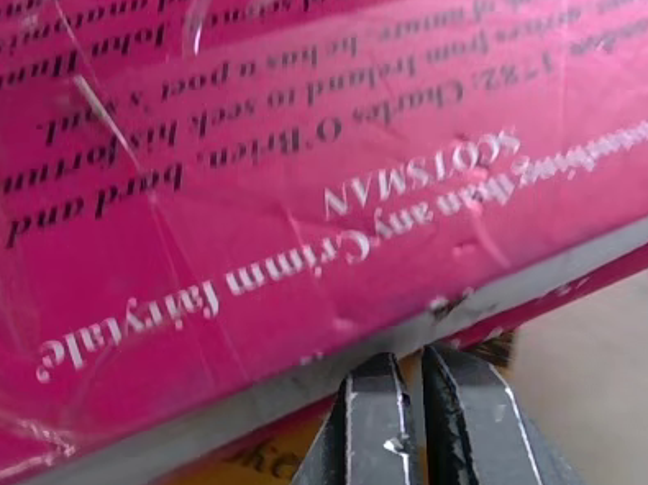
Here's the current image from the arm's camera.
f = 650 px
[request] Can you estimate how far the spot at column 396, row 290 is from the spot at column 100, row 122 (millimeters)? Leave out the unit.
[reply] 52
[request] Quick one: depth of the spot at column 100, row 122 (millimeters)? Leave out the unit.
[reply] 101
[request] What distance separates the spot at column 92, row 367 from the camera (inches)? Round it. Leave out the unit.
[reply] 3
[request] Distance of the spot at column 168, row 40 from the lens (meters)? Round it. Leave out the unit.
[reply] 0.11
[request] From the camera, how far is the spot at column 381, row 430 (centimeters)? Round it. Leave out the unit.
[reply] 8
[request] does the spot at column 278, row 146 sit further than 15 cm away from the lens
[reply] no
